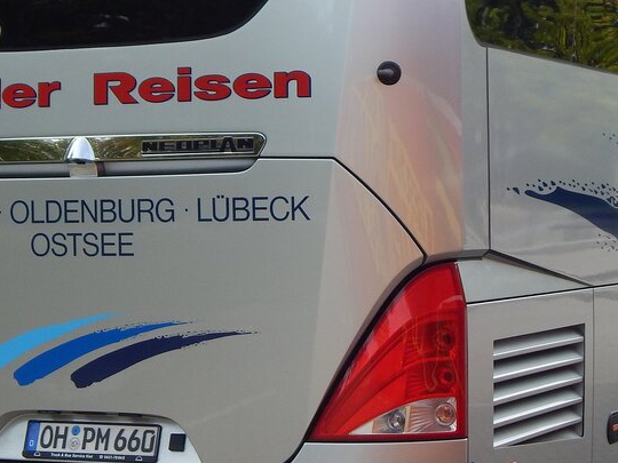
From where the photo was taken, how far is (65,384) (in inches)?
220

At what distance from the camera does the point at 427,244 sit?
5238 millimetres

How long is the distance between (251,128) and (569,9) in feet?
5.84

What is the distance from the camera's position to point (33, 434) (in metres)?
5.64

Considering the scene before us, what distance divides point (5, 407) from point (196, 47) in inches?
54.4

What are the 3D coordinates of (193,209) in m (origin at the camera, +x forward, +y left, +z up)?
(5.37, 0.36, 0.07)

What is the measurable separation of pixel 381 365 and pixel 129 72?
4.07 feet

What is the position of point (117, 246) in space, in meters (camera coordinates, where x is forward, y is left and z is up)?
(5.47, 0.62, -0.05)

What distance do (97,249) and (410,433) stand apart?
1.18 metres

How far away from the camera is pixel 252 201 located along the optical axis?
5.28 meters

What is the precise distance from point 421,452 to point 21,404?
1374 millimetres

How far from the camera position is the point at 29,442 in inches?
222

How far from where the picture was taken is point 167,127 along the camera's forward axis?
212 inches

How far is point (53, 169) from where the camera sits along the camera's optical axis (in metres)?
5.60

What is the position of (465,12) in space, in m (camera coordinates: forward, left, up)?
(5.44, -0.51, 0.71)

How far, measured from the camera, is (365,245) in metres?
5.17

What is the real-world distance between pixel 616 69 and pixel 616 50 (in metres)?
0.08

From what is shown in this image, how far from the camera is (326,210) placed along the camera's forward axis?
5171 millimetres
